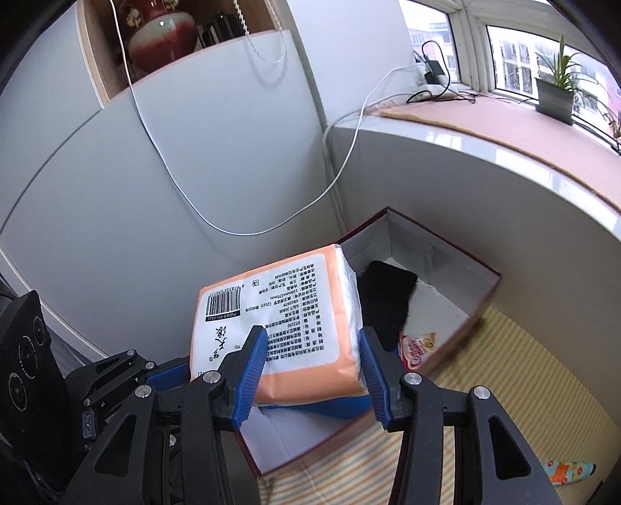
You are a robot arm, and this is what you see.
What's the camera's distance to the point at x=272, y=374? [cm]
11.3 cm
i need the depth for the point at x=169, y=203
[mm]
305 mm
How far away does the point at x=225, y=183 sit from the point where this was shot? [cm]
33.8 cm
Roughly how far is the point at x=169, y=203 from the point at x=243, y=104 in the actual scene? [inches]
7.3 in
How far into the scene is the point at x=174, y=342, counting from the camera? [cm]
42.7 cm
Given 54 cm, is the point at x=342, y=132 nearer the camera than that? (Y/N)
Y
